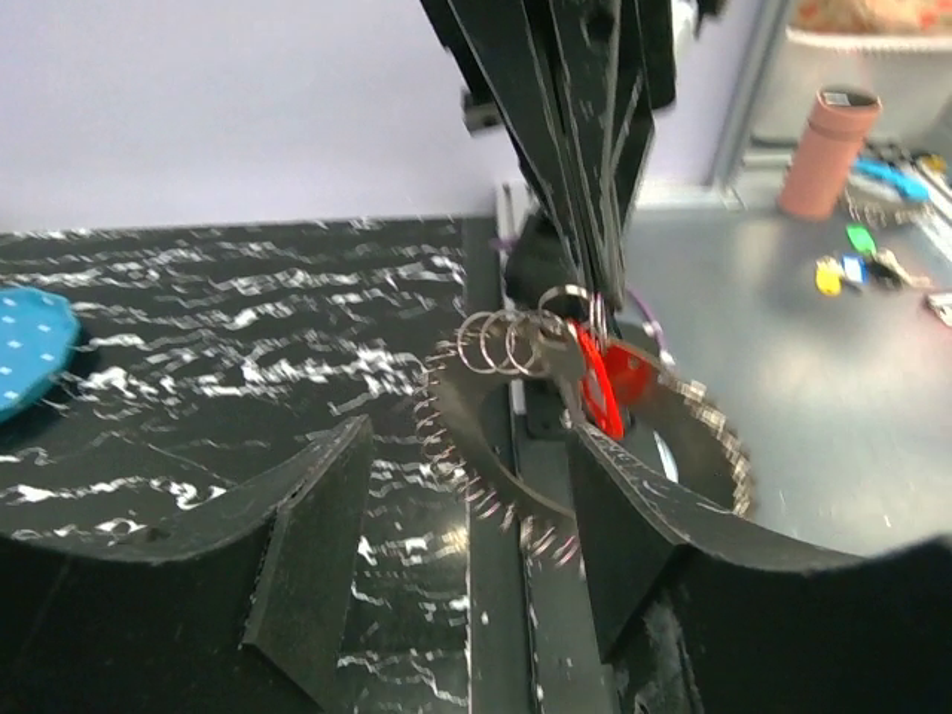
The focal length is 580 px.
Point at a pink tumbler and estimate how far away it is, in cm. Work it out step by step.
Position in the image: (844, 115)
Endpoints: (800, 142), (853, 163)
Size in the image = sqrt((853 - 800)^2 + (163 - 142)^2) = 57 px
True size: about 6.2 cm
Distance from the camera = focal length * true size / size in the image = 580 * 6.2 / 57 = 63.1 cm
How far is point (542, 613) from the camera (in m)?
0.395
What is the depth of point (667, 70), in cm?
19.6
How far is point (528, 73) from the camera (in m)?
0.161
